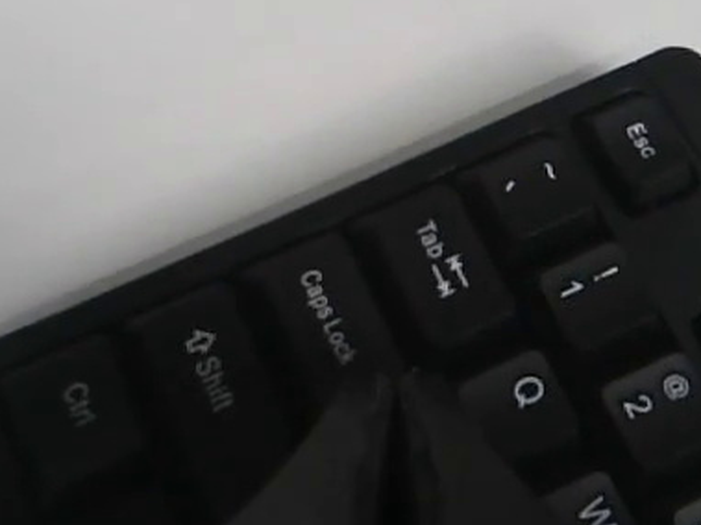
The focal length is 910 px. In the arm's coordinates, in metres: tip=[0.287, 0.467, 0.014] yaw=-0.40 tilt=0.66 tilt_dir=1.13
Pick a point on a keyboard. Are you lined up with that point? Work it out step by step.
Keyboard: pixel (639, 313)
Spot straight below the gripper: (382, 489)
Offset right in the image ≈ 0.036 m
Offset up in the image ≈ 0.025 m
Image right, in the arm's axes = (cos(yaw), sin(yaw)) = (cos(-0.40), sin(-0.40)) = (0.921, -0.389)
Image up, in the arm's axes = (-sin(yaw), cos(yaw)) = (0.389, 0.921)
Move = offset right × image right + offset up × image up = 0.036 × (0.921, -0.389) + 0.025 × (0.389, 0.921) = (0.043, 0.009) m
New position = tip + move = (0.287, 0.467) + (0.043, 0.009) = (0.330, 0.476) m
Distance to move = √(0.043² + 0.009²) = 0.044 m
Lined up (within 0.02 m)? 0.044 ≥ 0.02, so no
